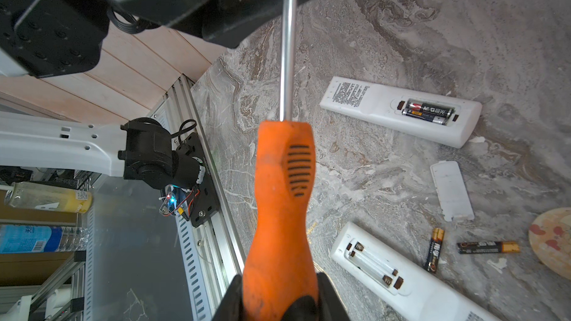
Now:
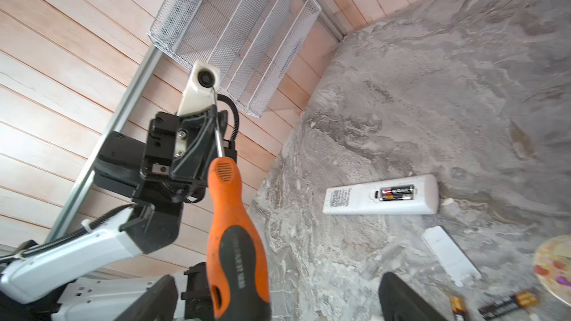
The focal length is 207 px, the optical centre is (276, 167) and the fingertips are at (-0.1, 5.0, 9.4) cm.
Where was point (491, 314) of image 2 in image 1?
[469, 250]
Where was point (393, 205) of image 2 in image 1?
[416, 124]
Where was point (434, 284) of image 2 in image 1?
[421, 211]
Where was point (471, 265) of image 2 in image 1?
[470, 207]
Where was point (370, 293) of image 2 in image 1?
[348, 201]
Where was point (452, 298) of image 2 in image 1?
[436, 228]
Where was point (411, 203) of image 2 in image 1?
[440, 129]
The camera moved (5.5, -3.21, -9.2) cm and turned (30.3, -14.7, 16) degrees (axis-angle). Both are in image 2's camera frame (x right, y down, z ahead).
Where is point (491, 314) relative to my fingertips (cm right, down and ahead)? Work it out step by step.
Match in image 1: (469, 250)
Lens distortion: small
Corrected for the turn = (469, 250) rotated by (-30.3, 14.7, -16) degrees = (834, 383)
Parallax in x = 834 - 491 = 343 px
Pixels from centre = 834 - 276 = 558 px
Depth = (focal length * move right - pixels from centre * move ahead) / parallax = (207 * 5.5 - 558 * (-9.2)) / 343 = (1138.5 - (-5133.6)) / 343 = 6272.1 / 343 = 18.3 cm
Right of the camera ~ 19.1 cm
Down from the camera ~ 12.2 cm
Offset = (right, down, depth) - fingertips = (19.1, 12.2, 18.3) - (-0.1, 5.0, 9.4) = (19.2, 7.2, 8.9) cm
Between the fingers? no
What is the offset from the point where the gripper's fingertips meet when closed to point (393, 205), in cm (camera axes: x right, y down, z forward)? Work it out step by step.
Match in image 1: (416, 124)
Lens distortion: small
Corrected for the turn = (416, 124) rotated by (-30.3, 14.7, -16) degrees = (500, 183)
Parallax in x = 500 - 393 = 107 px
Pixels from centre = 500 - 276 = 224 px
Depth = (focal length * move right - pixels from centre * move ahead) / parallax = (207 * 5.5 - 224 * (-9.2)) / 107 = (1138.5 - (-2060.8)) / 107 = 3199.3 / 107 = 29.9 cm
Right of the camera ~ 17.1 cm
Down from the camera ~ 5.1 cm
Offset = (right, down, depth) - fingertips = (17.1, 5.1, 29.9) - (-0.1, 5.0, 9.4) = (17.2, 0.1, 20.5) cm
Between the fingers? no
